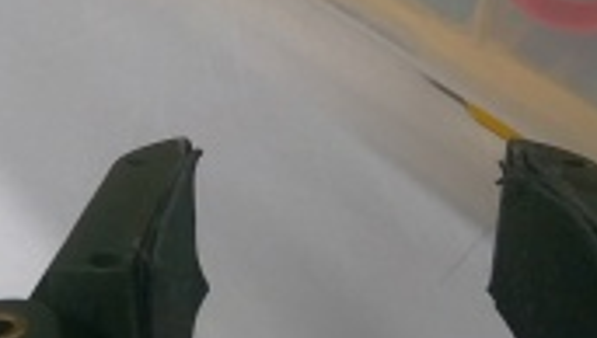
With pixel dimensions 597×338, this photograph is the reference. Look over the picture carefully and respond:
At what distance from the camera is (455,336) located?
9.53 inches

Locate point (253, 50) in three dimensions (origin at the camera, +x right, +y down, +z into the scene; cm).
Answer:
(-1.9, -4.9, 31.8)

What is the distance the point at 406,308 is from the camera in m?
0.248

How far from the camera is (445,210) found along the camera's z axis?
10.57 inches

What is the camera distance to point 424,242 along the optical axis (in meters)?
0.262

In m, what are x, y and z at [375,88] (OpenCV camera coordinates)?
(0.030, -0.032, 0.302)

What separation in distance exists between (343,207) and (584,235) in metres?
0.189

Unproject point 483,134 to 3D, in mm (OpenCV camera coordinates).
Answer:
(69, -13, 286)

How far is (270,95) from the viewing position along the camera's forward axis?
0.303 m

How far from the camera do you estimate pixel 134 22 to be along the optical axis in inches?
13.07

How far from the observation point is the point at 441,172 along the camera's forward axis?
0.277 m

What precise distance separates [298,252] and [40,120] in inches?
4.76

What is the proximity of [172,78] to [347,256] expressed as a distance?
109 millimetres

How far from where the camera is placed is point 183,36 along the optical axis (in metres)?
0.326

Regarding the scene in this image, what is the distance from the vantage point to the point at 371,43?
315 mm
